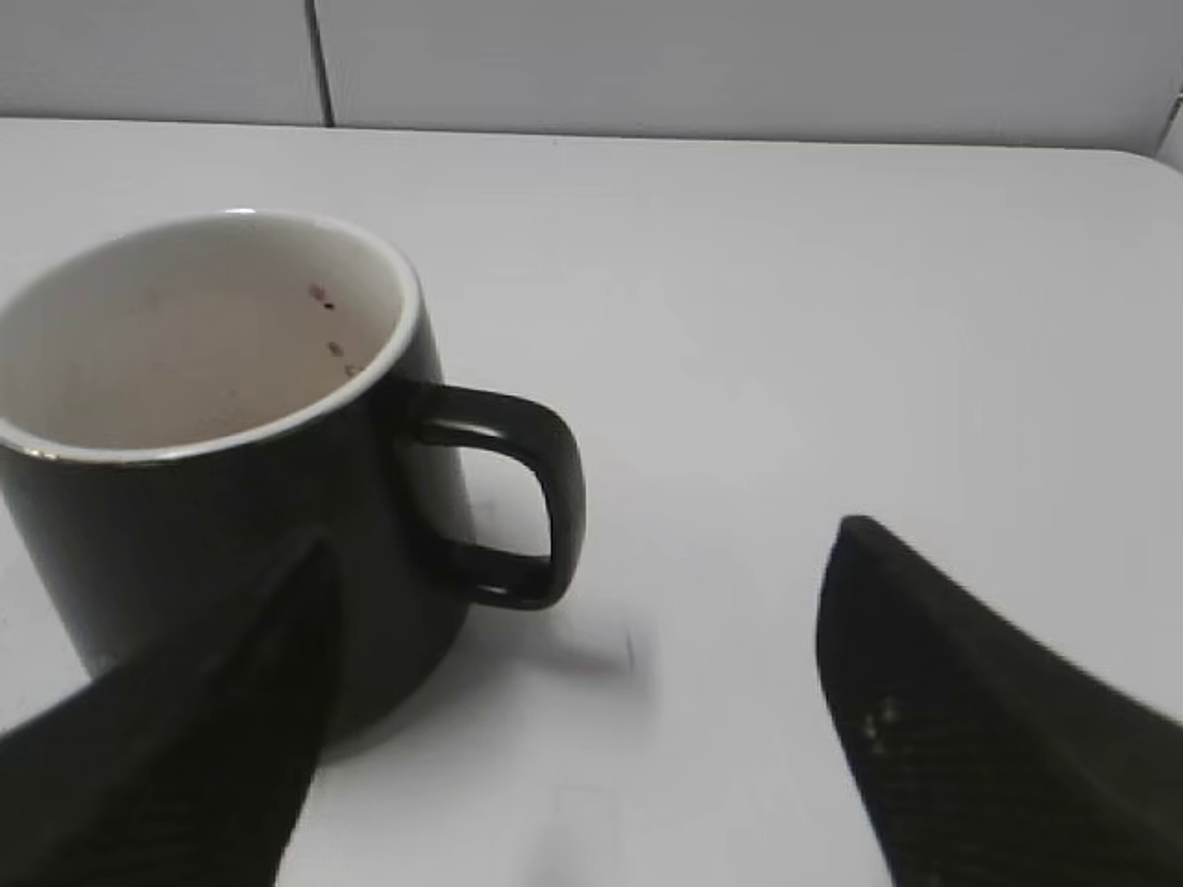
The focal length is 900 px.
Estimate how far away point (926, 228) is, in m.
0.363
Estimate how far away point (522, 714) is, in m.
0.205
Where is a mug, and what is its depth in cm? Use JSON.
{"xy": [224, 387], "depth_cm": 22.0}
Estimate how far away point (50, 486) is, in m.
0.147
